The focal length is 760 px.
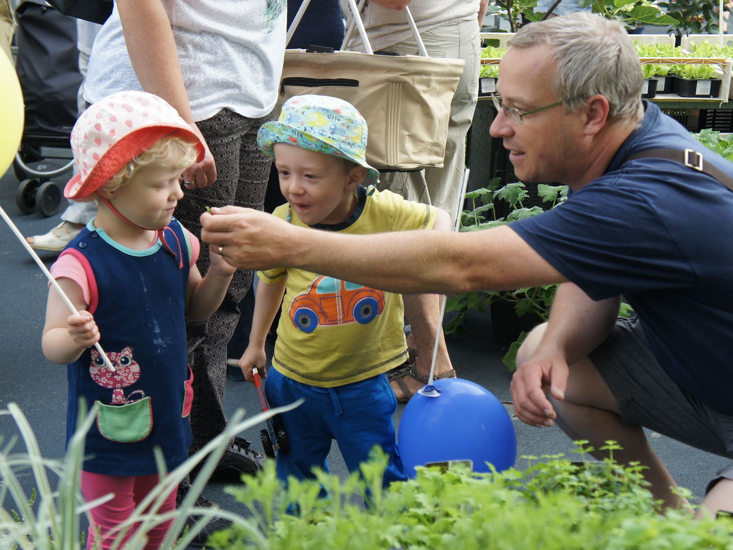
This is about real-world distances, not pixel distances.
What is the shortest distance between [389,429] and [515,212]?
5.81 feet

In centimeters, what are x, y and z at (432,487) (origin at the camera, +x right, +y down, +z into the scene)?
(10, 32, 117)

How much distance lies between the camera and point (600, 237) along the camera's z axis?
5.37 feet

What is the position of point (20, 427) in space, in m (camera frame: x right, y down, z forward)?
(-0.52, 0.23, 1.15)

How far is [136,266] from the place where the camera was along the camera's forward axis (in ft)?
6.10

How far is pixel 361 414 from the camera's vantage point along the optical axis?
7.03ft

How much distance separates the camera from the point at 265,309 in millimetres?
2230

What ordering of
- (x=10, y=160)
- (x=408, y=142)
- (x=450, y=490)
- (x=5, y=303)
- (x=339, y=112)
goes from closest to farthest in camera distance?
1. (x=450, y=490)
2. (x=10, y=160)
3. (x=339, y=112)
4. (x=408, y=142)
5. (x=5, y=303)

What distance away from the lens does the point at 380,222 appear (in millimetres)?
2162

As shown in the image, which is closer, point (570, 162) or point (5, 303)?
point (570, 162)

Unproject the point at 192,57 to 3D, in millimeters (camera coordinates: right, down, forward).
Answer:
(-471, -588, 2061)

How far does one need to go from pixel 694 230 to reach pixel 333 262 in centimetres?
78

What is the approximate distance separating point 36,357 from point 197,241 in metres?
2.02

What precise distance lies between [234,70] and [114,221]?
0.57 meters

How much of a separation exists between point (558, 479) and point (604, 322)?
0.99m

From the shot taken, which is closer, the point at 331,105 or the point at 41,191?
the point at 331,105

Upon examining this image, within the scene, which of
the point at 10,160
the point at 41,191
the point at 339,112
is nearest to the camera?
the point at 10,160

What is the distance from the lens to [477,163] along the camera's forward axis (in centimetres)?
470

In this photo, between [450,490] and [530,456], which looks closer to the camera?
[450,490]

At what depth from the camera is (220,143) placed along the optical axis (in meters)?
2.14

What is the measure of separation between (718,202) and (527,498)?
2.75 ft

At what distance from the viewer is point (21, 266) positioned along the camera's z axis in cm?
482

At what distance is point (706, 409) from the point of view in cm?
193
